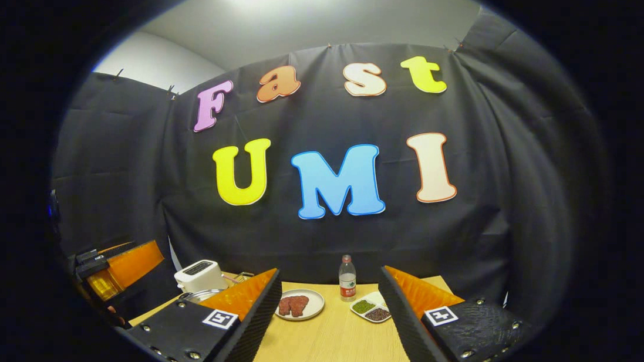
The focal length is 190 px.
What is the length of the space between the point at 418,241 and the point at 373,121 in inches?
21.29

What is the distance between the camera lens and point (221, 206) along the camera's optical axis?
774mm

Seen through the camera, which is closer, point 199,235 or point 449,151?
point 449,151

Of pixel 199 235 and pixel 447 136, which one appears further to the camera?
pixel 199 235

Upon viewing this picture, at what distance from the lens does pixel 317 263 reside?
71.8cm

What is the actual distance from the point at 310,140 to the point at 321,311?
0.72 meters

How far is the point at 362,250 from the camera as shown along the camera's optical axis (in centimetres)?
67.1

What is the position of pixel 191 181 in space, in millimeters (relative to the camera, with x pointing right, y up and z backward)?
(-651, 10, -780)

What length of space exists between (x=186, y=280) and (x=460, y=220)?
105.9 cm

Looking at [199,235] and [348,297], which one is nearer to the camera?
[348,297]

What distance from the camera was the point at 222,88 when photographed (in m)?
0.79

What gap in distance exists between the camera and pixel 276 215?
0.74m

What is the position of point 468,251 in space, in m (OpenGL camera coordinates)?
(0.597, -0.313, -0.539)

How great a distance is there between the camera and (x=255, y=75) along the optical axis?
2.488 feet

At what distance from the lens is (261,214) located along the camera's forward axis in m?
0.75

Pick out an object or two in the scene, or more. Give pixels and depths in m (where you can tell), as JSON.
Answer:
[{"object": "toaster", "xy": [202, 275], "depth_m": 0.527}, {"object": "wooden bench", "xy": [326, 348]}]

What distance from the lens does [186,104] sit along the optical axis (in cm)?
82.3

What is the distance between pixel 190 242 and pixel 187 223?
148 mm
